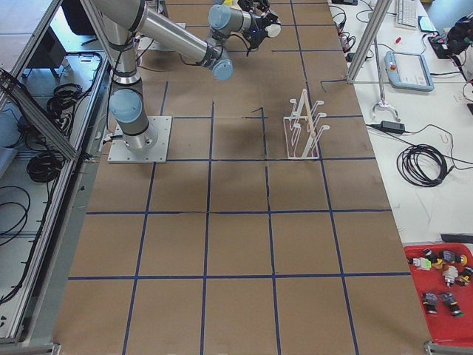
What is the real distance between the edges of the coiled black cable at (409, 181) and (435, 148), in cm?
22.4
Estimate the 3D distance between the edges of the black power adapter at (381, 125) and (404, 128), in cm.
11.4
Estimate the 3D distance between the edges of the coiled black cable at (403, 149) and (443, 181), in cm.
20.7
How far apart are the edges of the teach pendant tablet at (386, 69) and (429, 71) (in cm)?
23.5
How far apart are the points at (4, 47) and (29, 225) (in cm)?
104.2
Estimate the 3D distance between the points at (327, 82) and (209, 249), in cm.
102.5
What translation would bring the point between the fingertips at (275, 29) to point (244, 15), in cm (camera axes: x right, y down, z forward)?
-13.5, 3.3, -16.6
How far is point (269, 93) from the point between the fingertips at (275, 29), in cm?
29.8
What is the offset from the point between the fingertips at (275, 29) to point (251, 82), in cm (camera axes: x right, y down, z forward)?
-8.7, 14.0, 25.2
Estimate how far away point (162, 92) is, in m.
1.386
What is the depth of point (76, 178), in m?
2.058
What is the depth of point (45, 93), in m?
2.292
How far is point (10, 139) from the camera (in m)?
2.052
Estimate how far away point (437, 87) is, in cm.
148.0
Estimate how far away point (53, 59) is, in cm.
223.6
